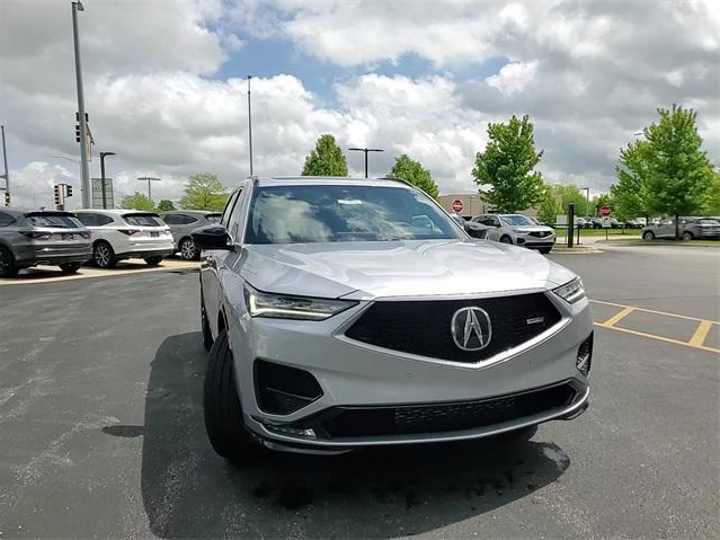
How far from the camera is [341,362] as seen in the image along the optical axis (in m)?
2.40

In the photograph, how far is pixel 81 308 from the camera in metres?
8.68

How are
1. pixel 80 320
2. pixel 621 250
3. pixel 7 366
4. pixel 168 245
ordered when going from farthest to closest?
1. pixel 621 250
2. pixel 168 245
3. pixel 80 320
4. pixel 7 366

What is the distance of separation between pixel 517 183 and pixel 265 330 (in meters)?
32.2

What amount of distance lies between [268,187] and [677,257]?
811 inches

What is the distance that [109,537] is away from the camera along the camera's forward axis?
7.98 feet

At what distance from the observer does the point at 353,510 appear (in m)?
2.63

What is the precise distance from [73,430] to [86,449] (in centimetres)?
40

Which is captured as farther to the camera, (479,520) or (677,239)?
(677,239)

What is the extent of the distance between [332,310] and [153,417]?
6.96 ft

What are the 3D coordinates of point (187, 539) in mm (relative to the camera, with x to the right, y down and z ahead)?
(-763, 1192, 2411)

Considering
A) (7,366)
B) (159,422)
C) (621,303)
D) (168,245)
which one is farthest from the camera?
(168,245)

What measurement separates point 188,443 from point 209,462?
33 cm

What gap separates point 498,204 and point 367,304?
107ft

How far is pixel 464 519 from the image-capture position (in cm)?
255

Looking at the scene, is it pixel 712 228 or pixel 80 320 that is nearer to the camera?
pixel 80 320

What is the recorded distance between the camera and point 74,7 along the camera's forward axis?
19.9 metres

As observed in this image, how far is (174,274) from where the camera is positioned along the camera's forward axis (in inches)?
552

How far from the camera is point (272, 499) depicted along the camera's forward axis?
273 centimetres

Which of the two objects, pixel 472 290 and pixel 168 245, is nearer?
pixel 472 290

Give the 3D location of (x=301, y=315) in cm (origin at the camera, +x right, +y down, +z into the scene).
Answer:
(-27, 21, 250)

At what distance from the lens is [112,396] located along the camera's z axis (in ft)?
14.3

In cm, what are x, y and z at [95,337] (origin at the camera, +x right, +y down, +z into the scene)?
(-318, 81, 654)
